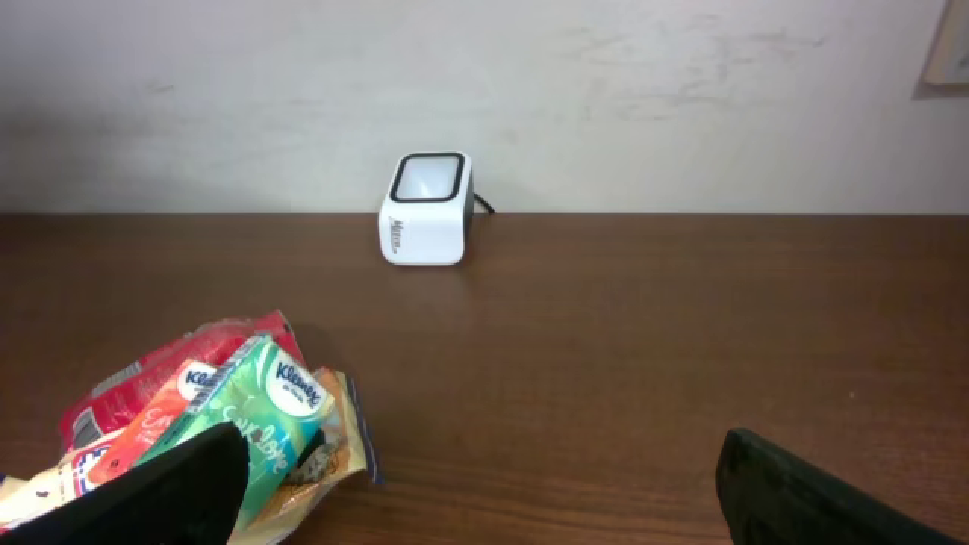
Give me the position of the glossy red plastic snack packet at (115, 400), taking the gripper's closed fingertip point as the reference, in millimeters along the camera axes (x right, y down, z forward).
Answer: [-231, 47, 214]
